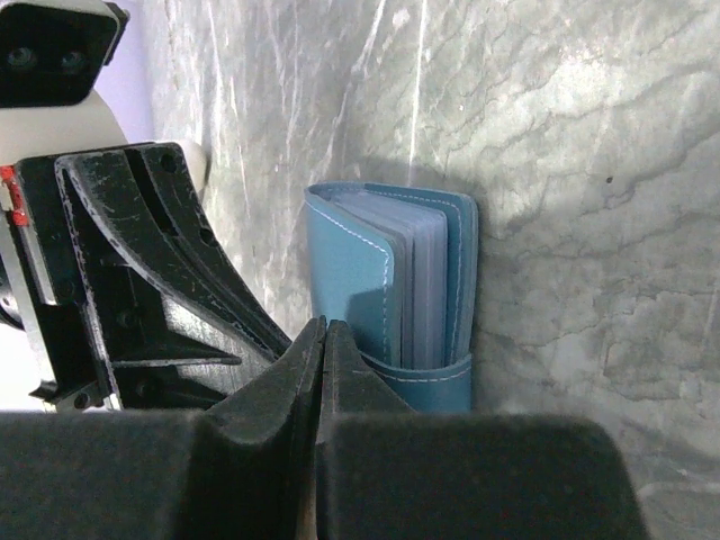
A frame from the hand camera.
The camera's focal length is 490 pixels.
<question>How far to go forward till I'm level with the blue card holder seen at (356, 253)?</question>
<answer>Looking down the gripper's axis, the fingertips are behind the blue card holder seen at (356, 253) by 1.2 centimeters.</answer>
